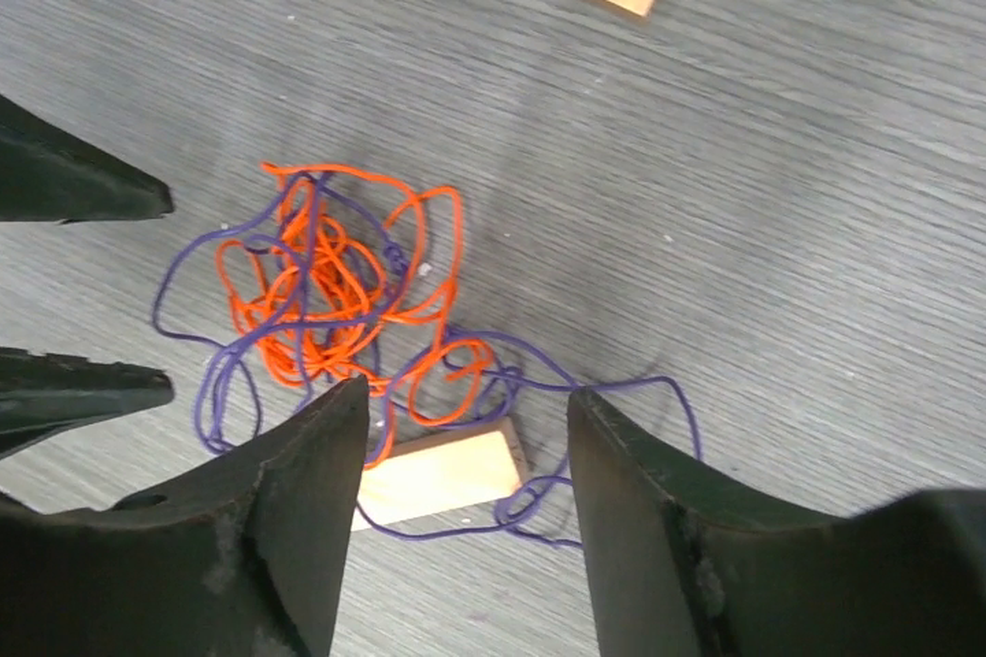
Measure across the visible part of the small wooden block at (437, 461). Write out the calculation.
Real size ≈ 2.7 cm
Edge pixels: (432, 436), (449, 509)
Apparent size = √((449 − 432)² + (509 − 436)²) = 75 px
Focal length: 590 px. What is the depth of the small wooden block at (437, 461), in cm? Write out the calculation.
Distance from the camera = focal length × real size / apparent size = 590 × 2.7 / 75 = 21.2 cm
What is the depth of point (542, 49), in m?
0.18
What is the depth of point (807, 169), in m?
0.17
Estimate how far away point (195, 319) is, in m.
0.24
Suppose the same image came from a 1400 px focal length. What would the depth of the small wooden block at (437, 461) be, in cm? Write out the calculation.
Distance from the camera = focal length × real size / apparent size = 1400 × 2.7 / 75 = 50.4 cm
